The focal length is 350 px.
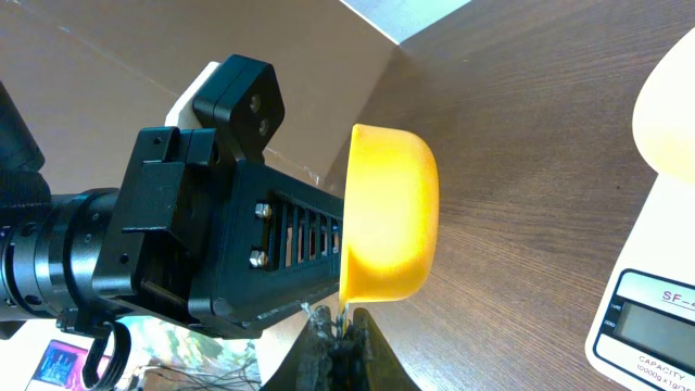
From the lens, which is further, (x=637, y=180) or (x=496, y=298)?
(x=496, y=298)

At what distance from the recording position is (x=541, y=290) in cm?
26.9

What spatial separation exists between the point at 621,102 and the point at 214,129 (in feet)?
1.066

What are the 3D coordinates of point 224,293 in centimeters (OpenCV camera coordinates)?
(-4.2, 3.4, 12.2)

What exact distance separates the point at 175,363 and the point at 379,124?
215.6cm

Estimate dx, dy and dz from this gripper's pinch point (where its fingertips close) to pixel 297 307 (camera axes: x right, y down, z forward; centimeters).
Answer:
(-2.0, 1.3, 5.4)

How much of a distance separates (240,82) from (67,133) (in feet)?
2.507

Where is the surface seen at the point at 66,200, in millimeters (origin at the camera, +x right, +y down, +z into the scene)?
(-117, 2, 147)

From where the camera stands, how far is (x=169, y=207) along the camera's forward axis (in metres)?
0.116

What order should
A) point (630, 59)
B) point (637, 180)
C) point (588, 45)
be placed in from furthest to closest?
point (588, 45) > point (630, 59) > point (637, 180)

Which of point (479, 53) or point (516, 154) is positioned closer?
point (516, 154)

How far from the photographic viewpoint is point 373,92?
35.77 inches

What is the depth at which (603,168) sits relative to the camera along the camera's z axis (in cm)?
27.5

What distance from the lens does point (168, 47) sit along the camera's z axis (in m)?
0.773

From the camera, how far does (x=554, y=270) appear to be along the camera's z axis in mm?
268

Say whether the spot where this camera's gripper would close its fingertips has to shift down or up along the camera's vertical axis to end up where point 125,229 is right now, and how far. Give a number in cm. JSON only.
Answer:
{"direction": "up", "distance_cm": 2.4}

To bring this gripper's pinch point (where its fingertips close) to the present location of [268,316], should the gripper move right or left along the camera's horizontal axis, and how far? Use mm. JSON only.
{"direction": "left", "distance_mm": 31}

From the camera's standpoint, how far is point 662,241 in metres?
0.198

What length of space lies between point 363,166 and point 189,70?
2.690ft

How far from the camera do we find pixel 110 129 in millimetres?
752

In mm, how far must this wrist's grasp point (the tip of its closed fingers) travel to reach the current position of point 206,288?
56

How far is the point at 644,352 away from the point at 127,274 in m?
0.246

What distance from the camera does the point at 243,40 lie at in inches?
32.09

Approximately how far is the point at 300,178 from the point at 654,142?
0.750 meters

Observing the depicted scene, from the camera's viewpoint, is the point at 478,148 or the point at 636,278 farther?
the point at 478,148

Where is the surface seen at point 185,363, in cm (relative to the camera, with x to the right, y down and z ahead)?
(-99.5, 105.2, 218.6)

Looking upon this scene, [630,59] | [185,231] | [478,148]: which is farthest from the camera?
[478,148]
